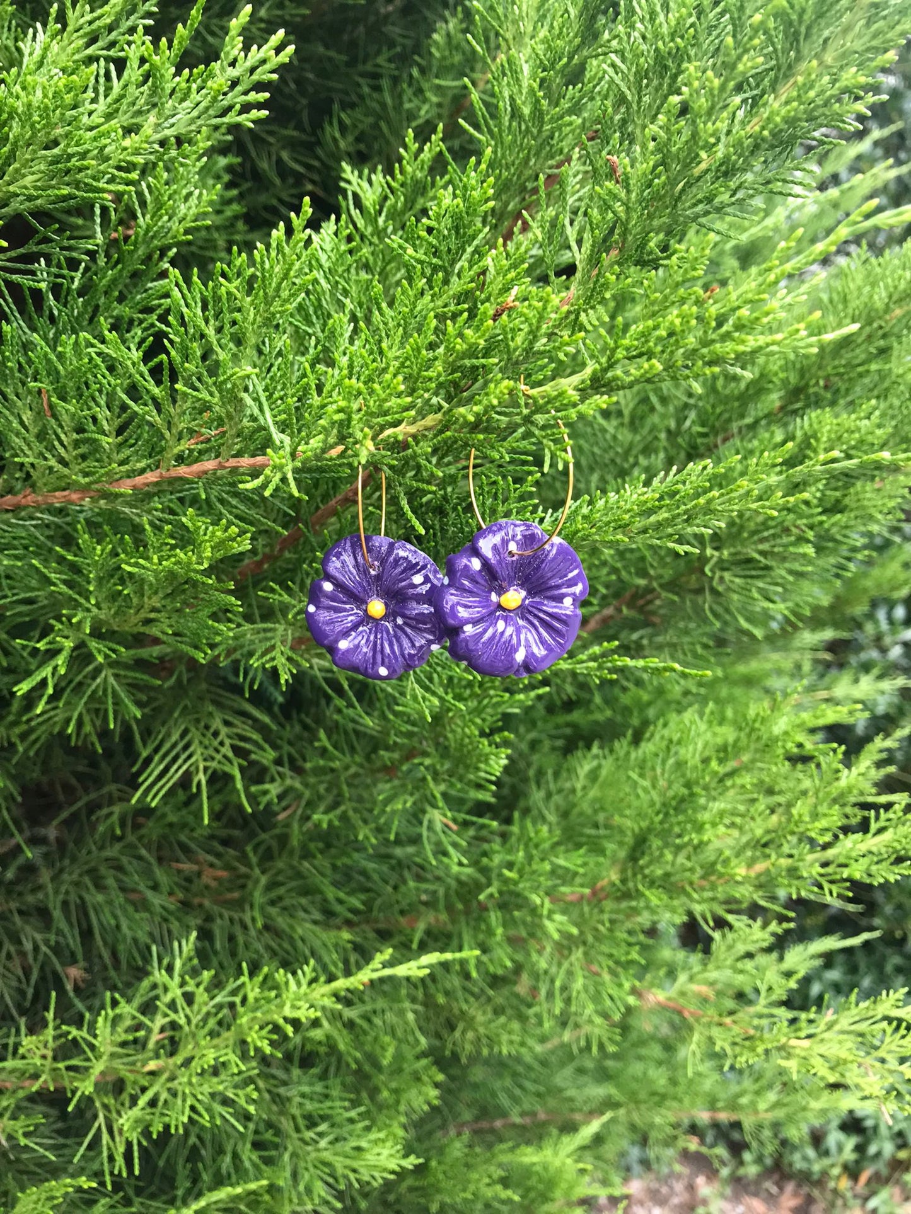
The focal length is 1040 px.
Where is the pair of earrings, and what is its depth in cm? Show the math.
Pixel: (456, 607)
Endpoints: (307, 610), (587, 588)
Apparent size = √((587 - 307)² + (610 - 588)²) = 281 px
Actual size ≈ 7.3 cm
Depth = focal length × actual size / apparent size = 1040 × 7.3 / 281 = 27.0 cm
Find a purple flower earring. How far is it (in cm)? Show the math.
Pixel: (512, 594)
Endpoints: (495, 674), (558, 419)
Apparent size = √((558 - 495)² + (674 - 419)²) = 263 px
Actual size ≈ 6.8 cm
Depth = focal length × actual size / apparent size = 1040 × 6.8 / 263 = 26.9 cm
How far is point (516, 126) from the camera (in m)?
0.30
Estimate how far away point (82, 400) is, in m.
0.28
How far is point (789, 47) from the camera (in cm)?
26.9
